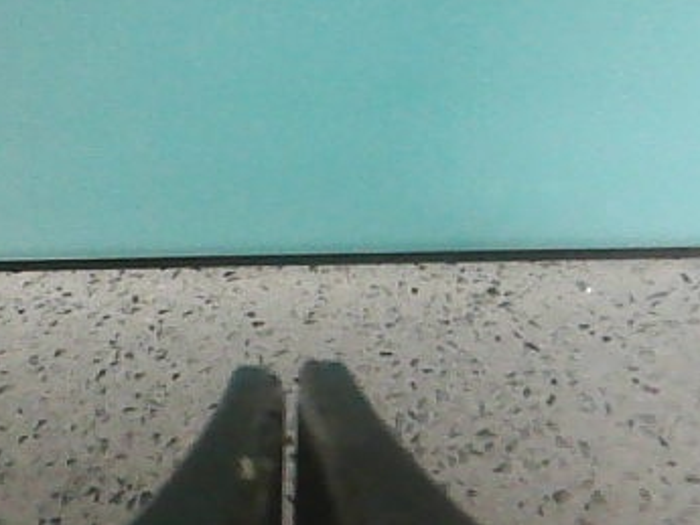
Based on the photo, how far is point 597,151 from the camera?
195mm

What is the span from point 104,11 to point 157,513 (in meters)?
0.117

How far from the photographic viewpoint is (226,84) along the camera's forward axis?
0.184 metres

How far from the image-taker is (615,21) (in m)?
0.175

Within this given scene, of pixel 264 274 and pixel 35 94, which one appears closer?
pixel 35 94

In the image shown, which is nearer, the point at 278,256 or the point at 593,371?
the point at 593,371

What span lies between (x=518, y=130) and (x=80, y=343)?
0.319 feet

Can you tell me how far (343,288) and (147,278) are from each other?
44mm

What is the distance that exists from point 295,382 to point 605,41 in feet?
0.333

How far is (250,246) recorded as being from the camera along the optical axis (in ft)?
0.702

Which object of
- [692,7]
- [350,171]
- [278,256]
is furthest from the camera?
[278,256]

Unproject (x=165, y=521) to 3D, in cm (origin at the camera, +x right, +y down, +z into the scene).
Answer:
(-1.4, 2.0, 7.8)

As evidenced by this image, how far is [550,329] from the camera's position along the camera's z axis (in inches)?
7.93

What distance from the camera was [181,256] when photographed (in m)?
0.223

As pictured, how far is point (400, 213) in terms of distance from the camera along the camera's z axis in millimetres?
207

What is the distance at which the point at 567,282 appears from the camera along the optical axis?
8.34 inches

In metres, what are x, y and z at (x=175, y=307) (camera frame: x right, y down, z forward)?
(-0.037, 0.009, 0.211)

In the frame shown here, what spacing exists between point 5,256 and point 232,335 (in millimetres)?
56

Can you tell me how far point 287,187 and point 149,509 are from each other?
0.127 metres

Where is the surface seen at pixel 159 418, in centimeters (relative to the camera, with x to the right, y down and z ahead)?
(-3.6, 2.9, 18.7)

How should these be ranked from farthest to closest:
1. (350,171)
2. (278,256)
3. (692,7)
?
(278,256)
(350,171)
(692,7)

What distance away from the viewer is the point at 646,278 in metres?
0.212

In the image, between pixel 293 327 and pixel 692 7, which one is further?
pixel 293 327
